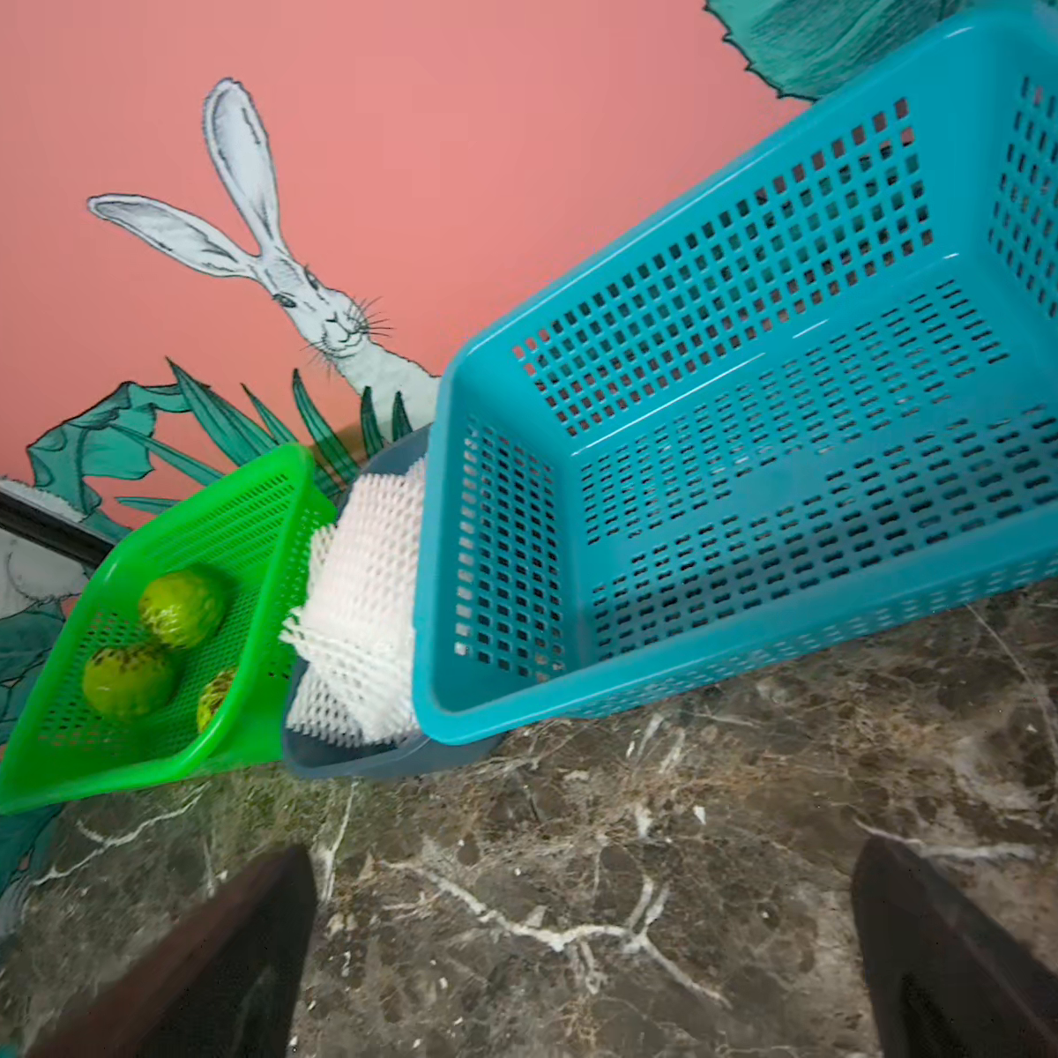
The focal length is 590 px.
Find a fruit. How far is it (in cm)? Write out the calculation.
Location: (184, 600)
Edge pixels: (158, 578), (212, 632)
Size in pixels = √((212 − 158)² + (632 − 578)²) = 76 px
Physical size ≈ 7.3 cm
Distance = focal length × physical size / size in pixels = 590 × 7.3 / 76 = 56.7 cm
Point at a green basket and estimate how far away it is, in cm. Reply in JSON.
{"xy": [242, 526], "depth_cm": 57.4}
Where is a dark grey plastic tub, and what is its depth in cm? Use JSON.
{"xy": [401, 758], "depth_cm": 32.6}
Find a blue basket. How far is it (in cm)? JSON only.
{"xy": [1031, 306], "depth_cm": 30.7}
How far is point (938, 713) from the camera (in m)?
0.258
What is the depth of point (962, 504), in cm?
28.8
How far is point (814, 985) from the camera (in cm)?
23.9
